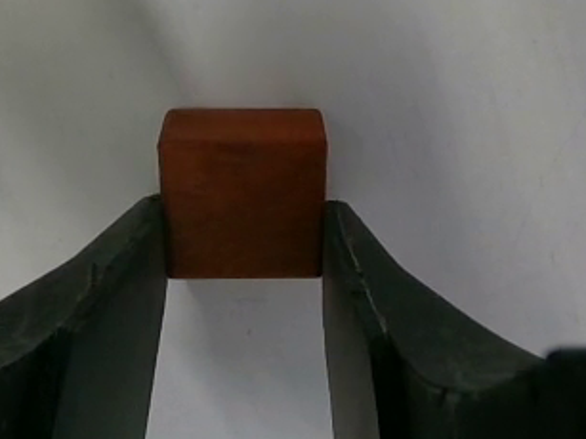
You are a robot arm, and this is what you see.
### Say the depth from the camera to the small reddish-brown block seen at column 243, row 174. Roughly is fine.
0.13 m from the camera.

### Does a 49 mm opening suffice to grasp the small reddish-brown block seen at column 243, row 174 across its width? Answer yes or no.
Yes.

